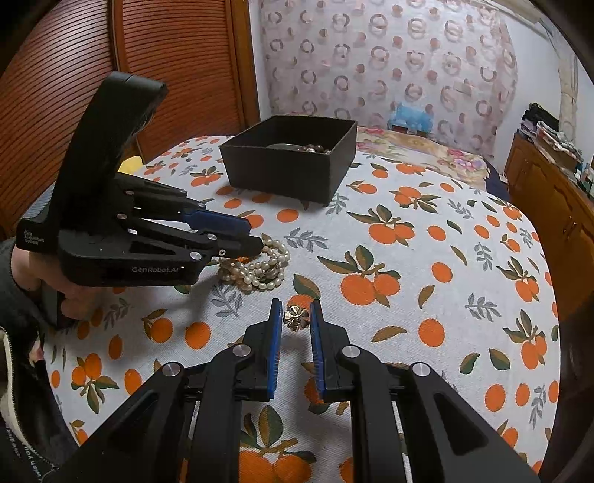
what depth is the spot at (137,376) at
It's 11.7 cm away.

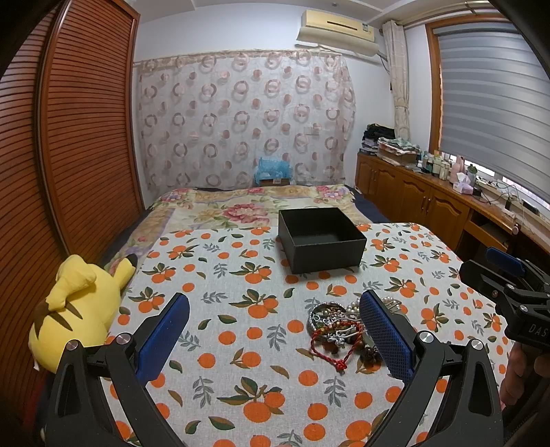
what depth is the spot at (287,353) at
It's 21.9 cm away.

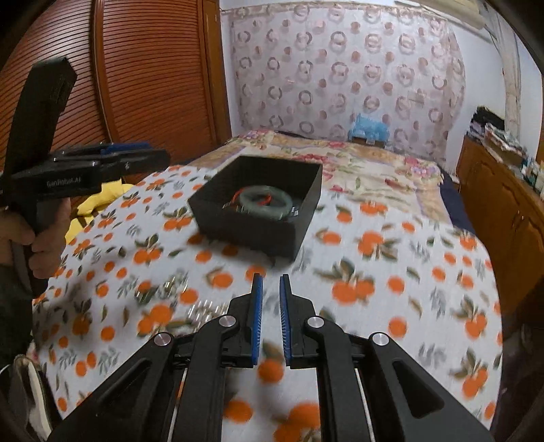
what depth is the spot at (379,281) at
It's 19.2 cm away.

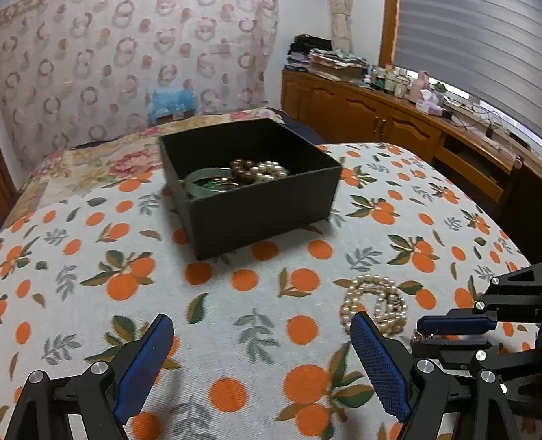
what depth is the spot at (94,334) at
It's 12.4 cm away.

